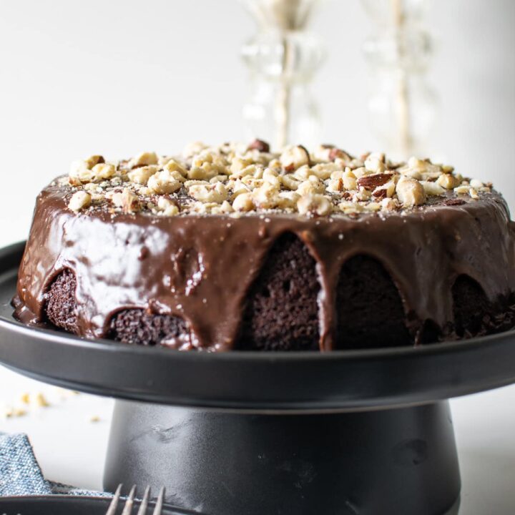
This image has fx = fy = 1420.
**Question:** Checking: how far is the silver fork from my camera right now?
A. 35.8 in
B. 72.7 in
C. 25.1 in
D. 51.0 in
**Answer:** C. 25.1 in

